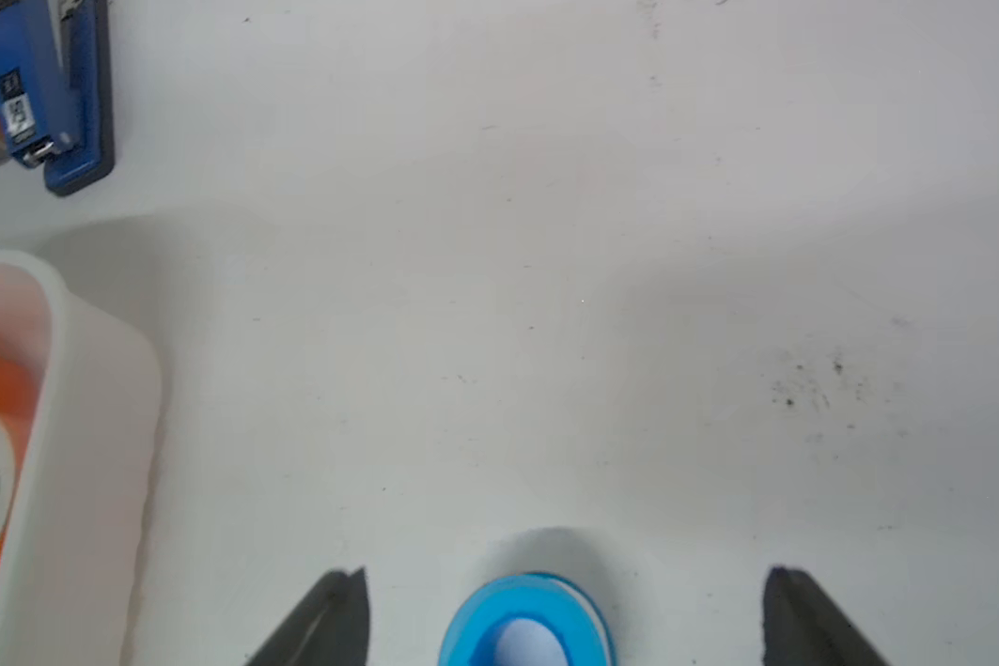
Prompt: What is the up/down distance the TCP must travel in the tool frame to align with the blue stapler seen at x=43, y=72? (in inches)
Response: up: 0.6 in

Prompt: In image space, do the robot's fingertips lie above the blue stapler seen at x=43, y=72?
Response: no

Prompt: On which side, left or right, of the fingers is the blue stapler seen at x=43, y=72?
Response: left

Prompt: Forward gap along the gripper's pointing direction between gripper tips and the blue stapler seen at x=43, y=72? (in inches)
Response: 10.6 in

